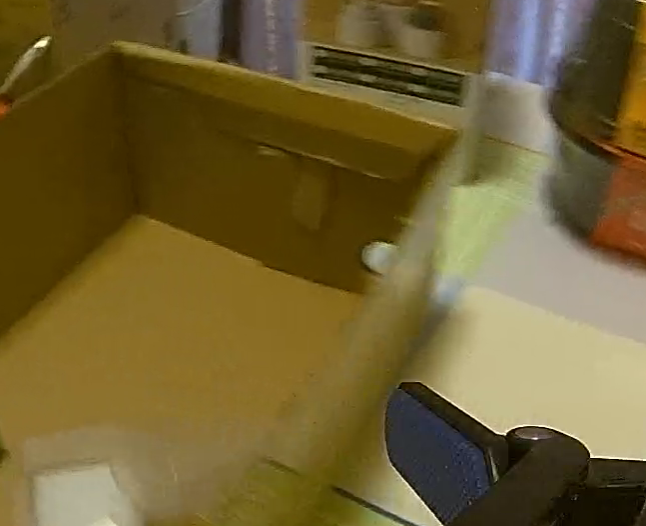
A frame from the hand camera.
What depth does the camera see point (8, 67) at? Around 105.9 centimetres.
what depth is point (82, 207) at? Roughly 43.1 centimetres from the viewpoint.
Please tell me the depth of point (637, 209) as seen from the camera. Point (637, 209) sits about 44.6 centimetres away.
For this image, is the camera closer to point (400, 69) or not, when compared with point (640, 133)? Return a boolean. False
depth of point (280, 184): It's about 41.6 centimetres away.
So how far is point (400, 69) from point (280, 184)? Approximately 13.5 centimetres.
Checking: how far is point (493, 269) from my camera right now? Looks like 47.2 centimetres.
